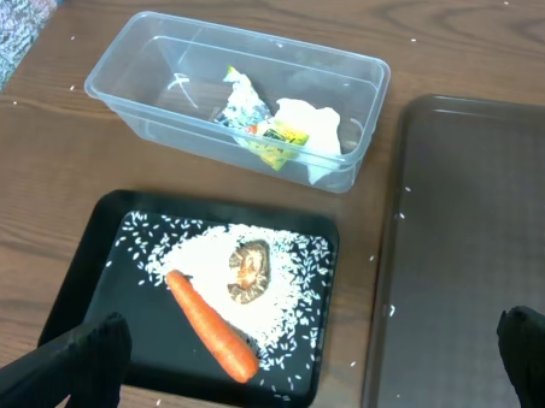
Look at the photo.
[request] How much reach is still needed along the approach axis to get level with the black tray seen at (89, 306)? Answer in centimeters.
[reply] 24.6
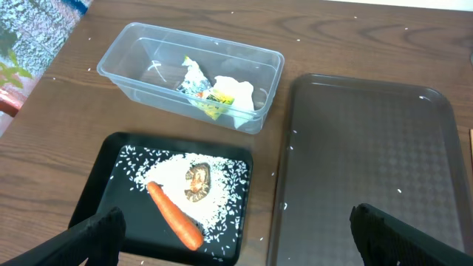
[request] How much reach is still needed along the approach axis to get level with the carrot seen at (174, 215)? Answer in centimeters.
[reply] 21.0
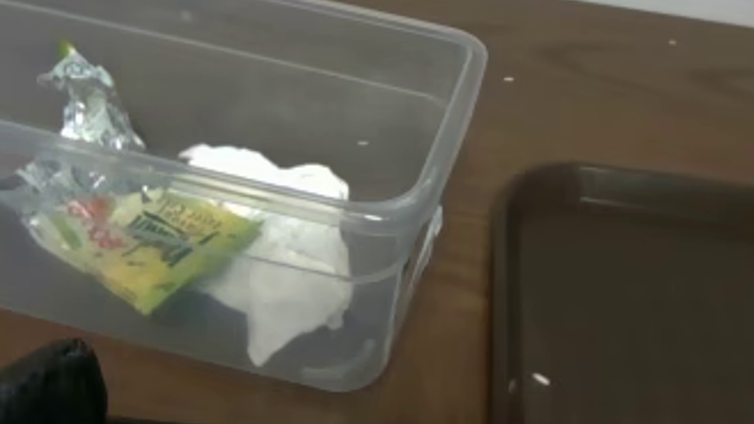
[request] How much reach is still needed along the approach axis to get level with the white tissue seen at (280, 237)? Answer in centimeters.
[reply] 11.8
